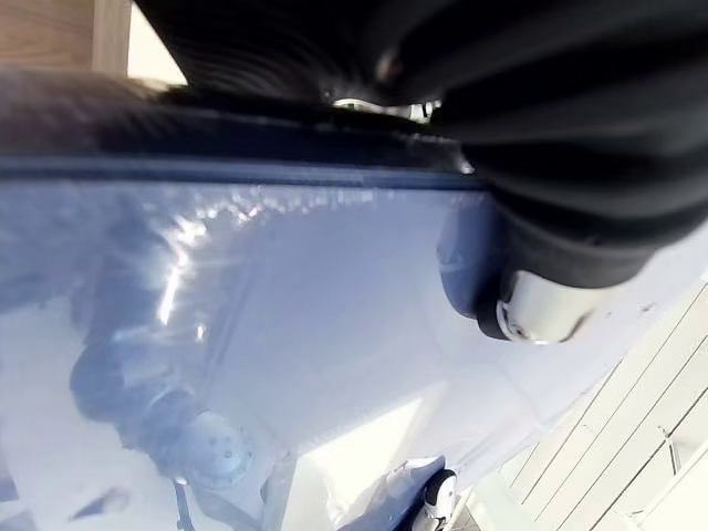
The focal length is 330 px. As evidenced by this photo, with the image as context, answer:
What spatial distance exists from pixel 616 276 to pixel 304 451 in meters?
0.093

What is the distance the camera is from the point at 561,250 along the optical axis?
2.93 inches

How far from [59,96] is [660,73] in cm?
6.8

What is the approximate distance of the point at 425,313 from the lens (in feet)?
0.267

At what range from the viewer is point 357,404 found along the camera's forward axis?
0.310 feet

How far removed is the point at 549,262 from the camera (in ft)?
0.251

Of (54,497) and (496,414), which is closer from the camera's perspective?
(54,497)

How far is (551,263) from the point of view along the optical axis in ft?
0.253

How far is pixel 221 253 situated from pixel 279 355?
0.027 metres

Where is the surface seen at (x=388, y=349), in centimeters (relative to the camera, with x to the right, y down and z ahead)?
(0.6, 1.9, 8.5)

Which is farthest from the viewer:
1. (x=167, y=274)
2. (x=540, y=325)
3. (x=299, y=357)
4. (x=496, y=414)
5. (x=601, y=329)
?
(x=496, y=414)

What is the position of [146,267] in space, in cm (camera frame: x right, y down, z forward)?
(-3.0, -0.1, 4.7)

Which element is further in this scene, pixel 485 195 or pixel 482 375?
pixel 482 375

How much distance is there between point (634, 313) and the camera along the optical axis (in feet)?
0.429

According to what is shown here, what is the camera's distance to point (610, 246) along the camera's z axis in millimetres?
65

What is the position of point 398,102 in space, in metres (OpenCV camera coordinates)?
(0.006, -0.030, 0.059)

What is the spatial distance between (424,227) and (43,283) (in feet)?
0.183

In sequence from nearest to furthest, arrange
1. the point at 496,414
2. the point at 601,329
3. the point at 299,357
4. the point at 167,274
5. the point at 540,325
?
the point at 167,274 → the point at 299,357 → the point at 540,325 → the point at 601,329 → the point at 496,414

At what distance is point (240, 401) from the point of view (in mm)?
71

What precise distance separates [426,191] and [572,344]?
111 mm

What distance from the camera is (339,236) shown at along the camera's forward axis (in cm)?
5.7

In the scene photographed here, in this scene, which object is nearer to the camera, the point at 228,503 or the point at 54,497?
the point at 54,497

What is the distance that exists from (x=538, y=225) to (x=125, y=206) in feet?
0.231
